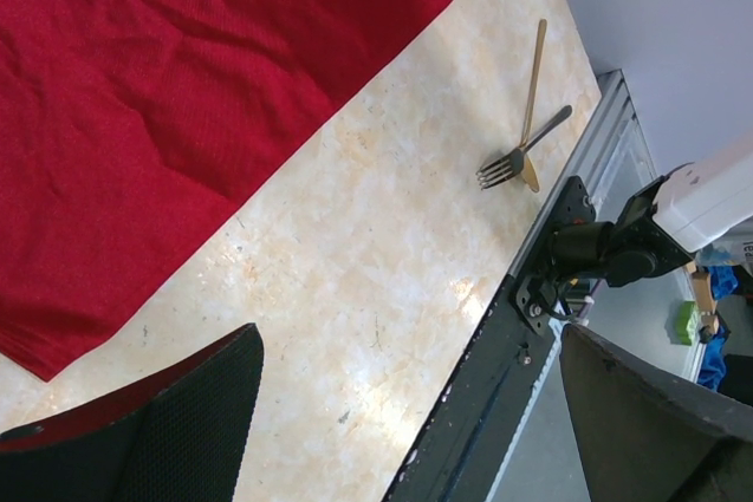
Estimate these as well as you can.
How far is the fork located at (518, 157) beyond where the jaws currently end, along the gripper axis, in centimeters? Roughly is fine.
34 centimeters.

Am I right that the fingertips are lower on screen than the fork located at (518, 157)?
Yes.

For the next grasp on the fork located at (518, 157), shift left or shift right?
Right.

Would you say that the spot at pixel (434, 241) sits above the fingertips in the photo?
Yes.

